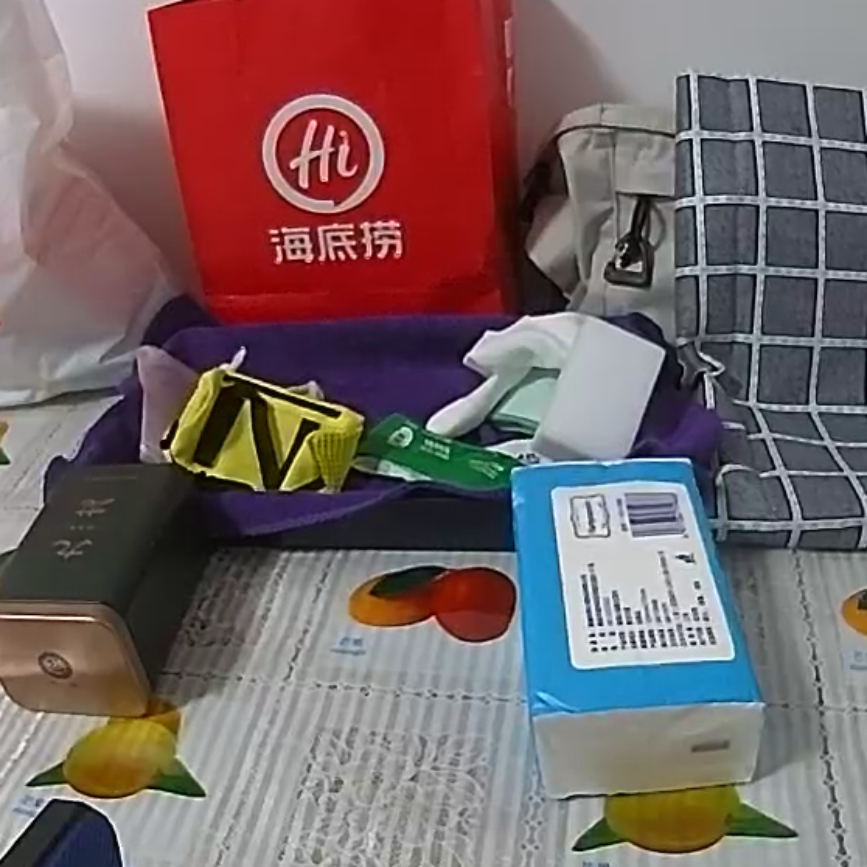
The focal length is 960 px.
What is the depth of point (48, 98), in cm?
53.1
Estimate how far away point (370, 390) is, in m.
0.637
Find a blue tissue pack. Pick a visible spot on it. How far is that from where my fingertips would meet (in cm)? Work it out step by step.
Where the fingertips would meet: pixel (537, 801), depth: about 12.9 cm
Blue tissue pack: pixel (642, 689), depth: about 35.3 cm
Ahead = object depth - fingertip depth = 35.3 - 12.9 = 22.4 cm
Right of the fingertips: about 4.1 cm
Down from the fingertips: about 2.0 cm
Total distance = sqrt(ahead^2 + right^2 + down^2) = sqrt(22.4^2 + 4.1^2 + 2.0^2) = 22.9 cm
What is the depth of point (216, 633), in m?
0.465
